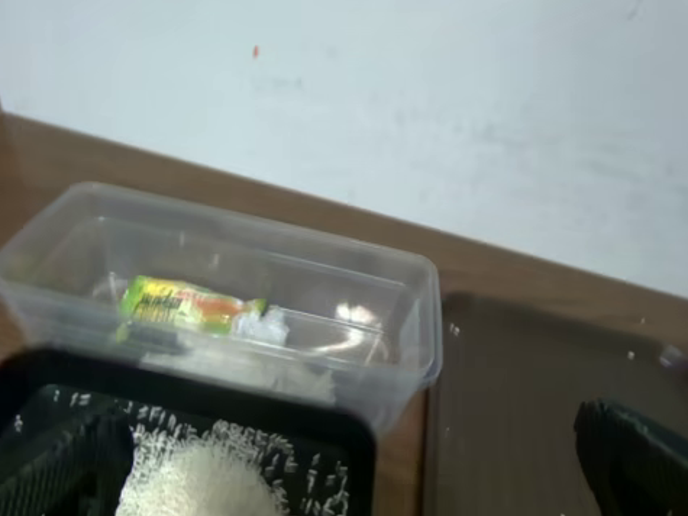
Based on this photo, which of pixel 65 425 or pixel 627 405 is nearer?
pixel 65 425

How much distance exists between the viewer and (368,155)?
1.921ft

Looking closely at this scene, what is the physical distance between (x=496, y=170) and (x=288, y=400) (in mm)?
376

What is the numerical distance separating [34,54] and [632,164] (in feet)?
2.417

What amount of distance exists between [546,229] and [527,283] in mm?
77

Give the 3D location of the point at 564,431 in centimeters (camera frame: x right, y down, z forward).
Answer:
(20.0, 15.7, 42.2)

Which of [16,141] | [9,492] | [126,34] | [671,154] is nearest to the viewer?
[9,492]

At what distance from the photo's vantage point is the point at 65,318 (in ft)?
1.060

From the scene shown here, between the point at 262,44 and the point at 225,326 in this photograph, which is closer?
the point at 225,326

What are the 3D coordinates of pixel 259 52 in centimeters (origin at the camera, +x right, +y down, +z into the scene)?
(-9.5, -23.3, 53.6)

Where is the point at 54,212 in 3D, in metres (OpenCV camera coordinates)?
(-0.230, -0.036, 0.374)

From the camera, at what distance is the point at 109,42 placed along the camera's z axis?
1.845 feet

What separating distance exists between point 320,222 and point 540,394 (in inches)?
12.54

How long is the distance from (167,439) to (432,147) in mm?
417

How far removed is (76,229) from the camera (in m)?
0.406

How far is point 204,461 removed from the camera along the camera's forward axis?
0.342m

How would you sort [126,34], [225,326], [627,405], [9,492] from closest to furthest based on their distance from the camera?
[9,492] < [225,326] < [627,405] < [126,34]

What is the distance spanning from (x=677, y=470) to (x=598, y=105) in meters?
0.522

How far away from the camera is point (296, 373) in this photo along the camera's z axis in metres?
0.334

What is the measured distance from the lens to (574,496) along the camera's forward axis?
0.376m

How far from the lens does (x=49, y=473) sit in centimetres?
7.2

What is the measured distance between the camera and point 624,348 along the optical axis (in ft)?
1.706

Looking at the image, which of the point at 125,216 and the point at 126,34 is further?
the point at 126,34
